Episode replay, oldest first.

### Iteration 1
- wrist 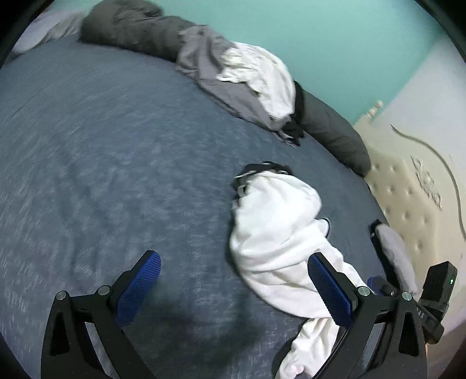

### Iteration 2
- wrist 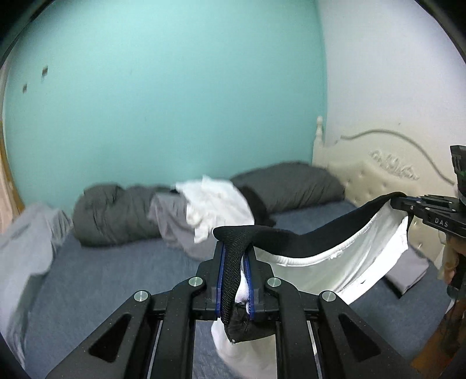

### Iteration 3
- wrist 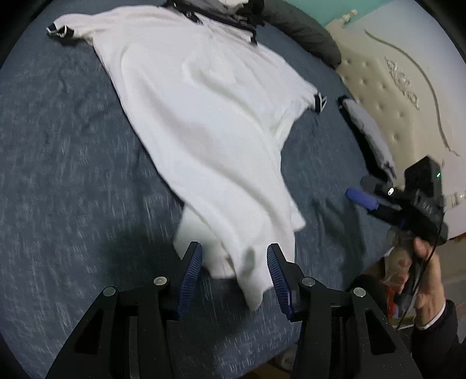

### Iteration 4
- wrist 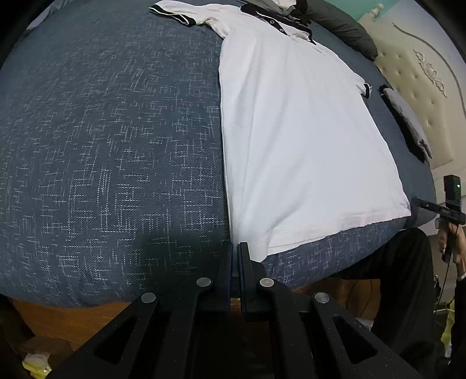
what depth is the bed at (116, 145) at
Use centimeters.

approx. 13.1cm

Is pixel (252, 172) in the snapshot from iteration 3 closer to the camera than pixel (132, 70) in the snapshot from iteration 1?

yes

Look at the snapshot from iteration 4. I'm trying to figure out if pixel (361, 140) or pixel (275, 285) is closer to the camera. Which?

pixel (275, 285)

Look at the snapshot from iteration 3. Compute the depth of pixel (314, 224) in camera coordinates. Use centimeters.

approx. 24.8cm

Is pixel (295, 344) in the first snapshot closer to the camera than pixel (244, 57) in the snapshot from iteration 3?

yes

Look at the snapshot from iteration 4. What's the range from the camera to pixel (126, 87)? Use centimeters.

approx. 14.9cm

